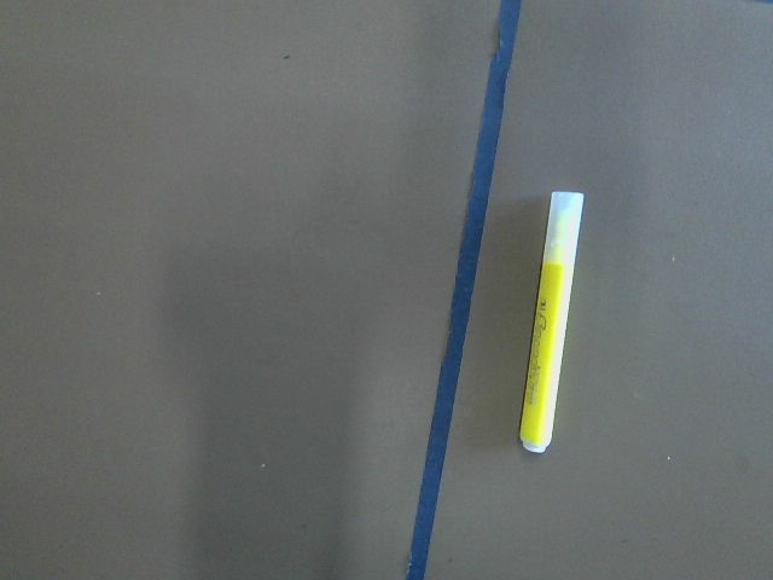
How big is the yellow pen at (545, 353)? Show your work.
Physical span ≈ 13.2 cm
Endpoints: (533, 450), (567, 192)
Span in the image = √((567 − 533)² + (450 − 192)²) = 260 px
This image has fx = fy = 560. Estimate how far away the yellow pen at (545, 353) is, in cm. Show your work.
Distance = focal length × physical span / span in the image = 560 × 13.2 / 260 = 28.4 cm
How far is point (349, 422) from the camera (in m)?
0.31
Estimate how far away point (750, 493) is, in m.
0.29
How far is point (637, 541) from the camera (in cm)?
30.2
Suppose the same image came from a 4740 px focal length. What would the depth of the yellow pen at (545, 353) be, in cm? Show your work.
Distance = focal length × physical span / span in the image = 4740 × 13.2 / 260 = 240.6 cm
